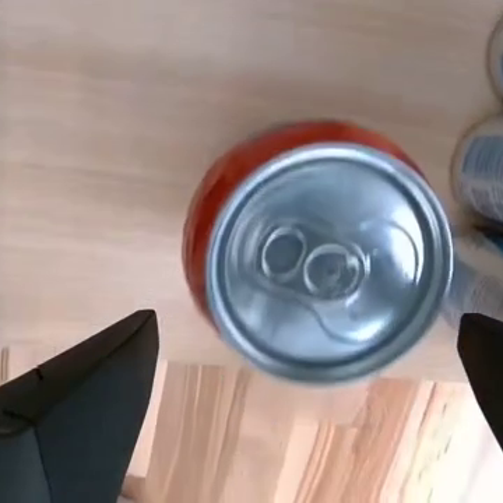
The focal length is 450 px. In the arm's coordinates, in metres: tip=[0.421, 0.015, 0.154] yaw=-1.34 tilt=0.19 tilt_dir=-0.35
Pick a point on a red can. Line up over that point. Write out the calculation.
Red can: pixel (320, 252)
Where the gripper would land: (308, 305)
Gap right in the picture ≈ 0.003 m
Gap up in the picture ≈ 0.015 m
Picture right, in the arm's axes = (cos(yaw), sin(yaw)) = (cos(-1.34), sin(-1.34)) = (0.229, -0.973)
Picture up, in the arm's axes = (-sin(yaw), cos(yaw)) = (0.973, 0.229)
Move = gap right × picture right + gap up × picture up = 0.003 × (0.229, -0.973) + 0.015 × (0.973, 0.229) = (0.015, 0.001) m
Goal = tip + move = (0.421, 0.015) + (0.015, 0.001) = (0.436, 0.016) m
Distance to move = √(0.015² + 0.001²) = 0.015 m
Lined up already (within 0.02 m)? 0.015 < 0.02, so yes
